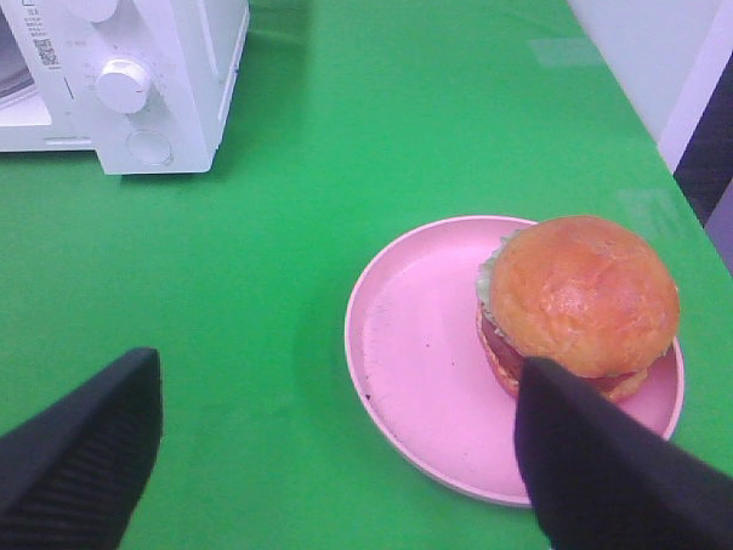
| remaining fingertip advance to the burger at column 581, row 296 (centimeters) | 17.3 |
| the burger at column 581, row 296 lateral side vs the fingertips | right |
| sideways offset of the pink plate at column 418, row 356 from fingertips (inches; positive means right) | +2.1 |
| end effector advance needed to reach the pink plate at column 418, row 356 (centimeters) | 23.9 |
